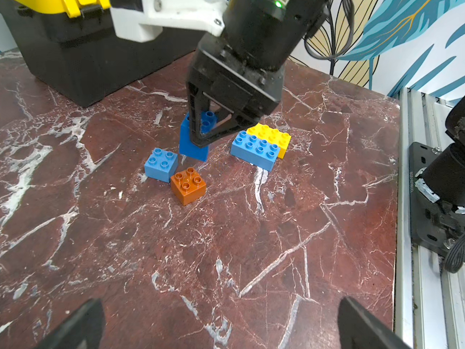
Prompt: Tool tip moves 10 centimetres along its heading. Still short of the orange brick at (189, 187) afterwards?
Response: Yes

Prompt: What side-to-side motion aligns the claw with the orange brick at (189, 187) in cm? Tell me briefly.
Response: Something like 3.4 centimetres to the left.

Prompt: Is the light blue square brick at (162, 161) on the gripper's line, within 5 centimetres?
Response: No

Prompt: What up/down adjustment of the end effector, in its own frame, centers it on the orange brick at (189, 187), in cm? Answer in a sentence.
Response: Move the gripper 5.4 centimetres down.

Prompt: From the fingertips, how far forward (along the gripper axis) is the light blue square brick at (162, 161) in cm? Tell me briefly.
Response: Looks like 20.8 centimetres.

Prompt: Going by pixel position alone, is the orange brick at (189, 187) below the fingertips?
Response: No.

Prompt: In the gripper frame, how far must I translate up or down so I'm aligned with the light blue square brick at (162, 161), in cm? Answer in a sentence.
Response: It's 3.9 centimetres down in the gripper's frame.

